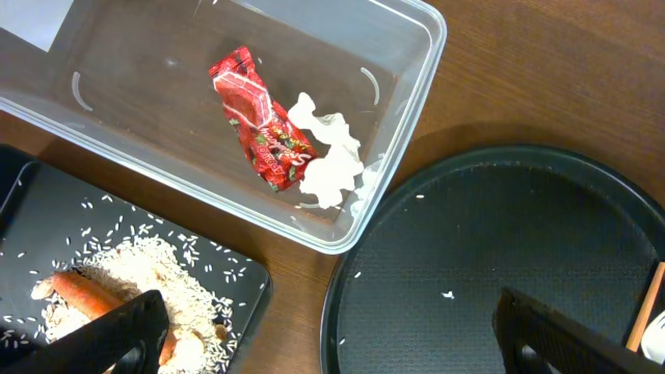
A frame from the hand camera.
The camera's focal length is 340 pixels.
If this image were projected onto a see-through screen, is the carrot at (x=89, y=294) on the right or left for viewers behind the screen?
A: left B: right
B
In the picture, if the white tissue at (x=331, y=161) slid a little to the left, would the sideways gap between the white tissue at (x=331, y=161) and the carrot at (x=89, y=294) widen?
A: no B: yes
A
